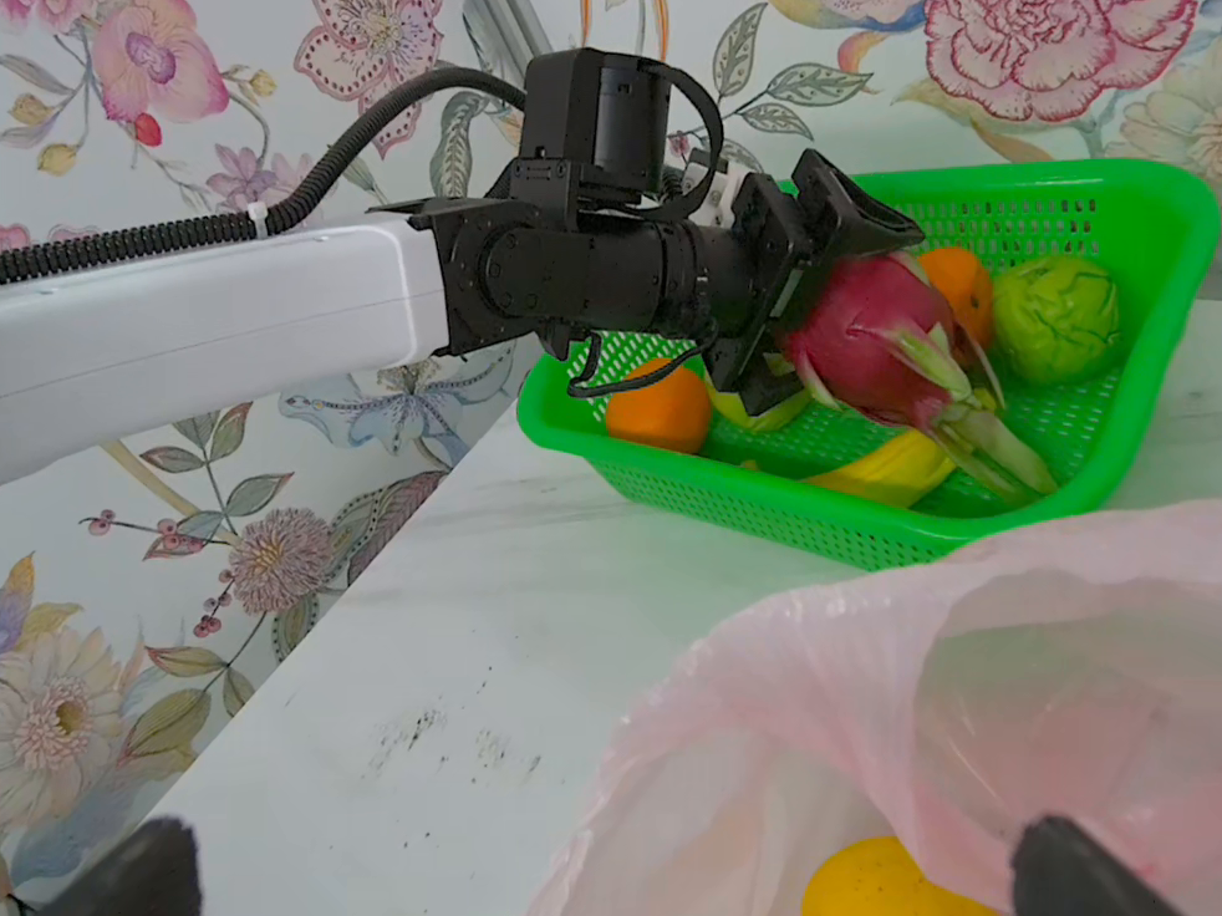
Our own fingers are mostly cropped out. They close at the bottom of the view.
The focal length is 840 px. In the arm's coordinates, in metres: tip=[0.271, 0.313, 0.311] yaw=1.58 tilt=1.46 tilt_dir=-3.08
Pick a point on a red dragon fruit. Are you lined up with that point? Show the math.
Red dragon fruit: at (866, 330)
Going straight down, the gripper lands: below the image
Error right in the image ≈ 0.077 m
Error up in the image ≈ 0.306 m
Image right, in the arm's axes = (cos(yaw), sin(yaw)) = (cos(1.58), sin(1.58)) = (-0.009, 1.000)
Image up, in the arm's axes = (-sin(yaw), cos(yaw)) = (-1.000, -0.009)
Move = error right × image right + error up × image up = 0.077 × (-0.009, 1.000) + 0.306 × (-1.000, -0.009) = (-0.307, 0.074) m
New position = tip + move = (0.271, 0.313) + (-0.307, 0.074) = (-0.036, 0.387) m
Distance to move = √((-0.307)² + 0.074²) = 0.316 m
Lined up (within 0.02 m)? 0.316 ≥ 0.02, so no
